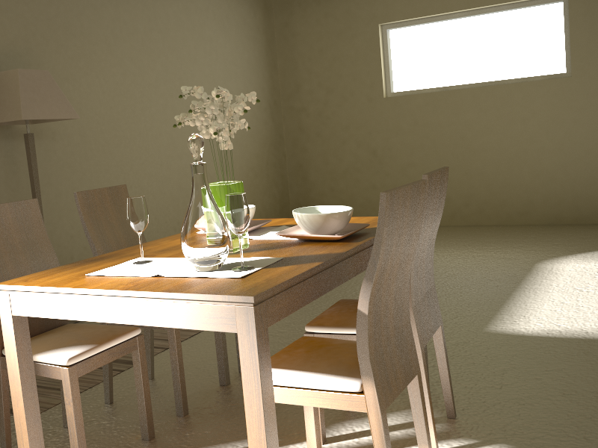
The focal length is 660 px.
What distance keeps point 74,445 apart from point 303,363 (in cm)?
96

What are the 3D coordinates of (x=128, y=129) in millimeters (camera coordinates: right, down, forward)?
(-1524, -843, 5864)

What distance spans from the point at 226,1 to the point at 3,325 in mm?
5827

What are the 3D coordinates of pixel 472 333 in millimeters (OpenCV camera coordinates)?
(970, 613, 3755)

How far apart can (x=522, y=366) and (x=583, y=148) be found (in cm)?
434

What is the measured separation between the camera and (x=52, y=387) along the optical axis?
11.2ft

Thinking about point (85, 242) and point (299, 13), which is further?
point (299, 13)

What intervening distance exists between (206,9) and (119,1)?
4.44 feet

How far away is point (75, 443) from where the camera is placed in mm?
2393

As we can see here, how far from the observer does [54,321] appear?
9.15ft

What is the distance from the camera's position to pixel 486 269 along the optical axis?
17.4 feet

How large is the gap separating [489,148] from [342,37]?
2.17m

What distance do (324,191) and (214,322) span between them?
21.5ft

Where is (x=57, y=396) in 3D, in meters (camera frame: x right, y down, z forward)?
(-1.20, 0.86, 3.30)

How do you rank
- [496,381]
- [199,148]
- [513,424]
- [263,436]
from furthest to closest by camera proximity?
1. [496,381]
2. [513,424]
3. [199,148]
4. [263,436]

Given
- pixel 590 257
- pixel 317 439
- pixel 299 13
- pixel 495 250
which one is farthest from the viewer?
pixel 299 13

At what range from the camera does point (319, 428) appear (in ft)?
7.97

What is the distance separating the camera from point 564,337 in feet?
11.7

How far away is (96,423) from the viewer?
294 centimetres

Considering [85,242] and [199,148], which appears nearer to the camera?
[199,148]

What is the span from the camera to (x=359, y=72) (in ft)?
25.6

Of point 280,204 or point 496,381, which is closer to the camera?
point 496,381

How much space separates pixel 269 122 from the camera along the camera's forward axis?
8.08 meters
